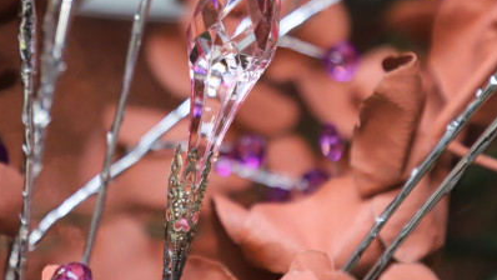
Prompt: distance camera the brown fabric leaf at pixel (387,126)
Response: approximately 34.8 centimetres

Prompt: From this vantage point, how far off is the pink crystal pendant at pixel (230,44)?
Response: approximately 29.1 centimetres

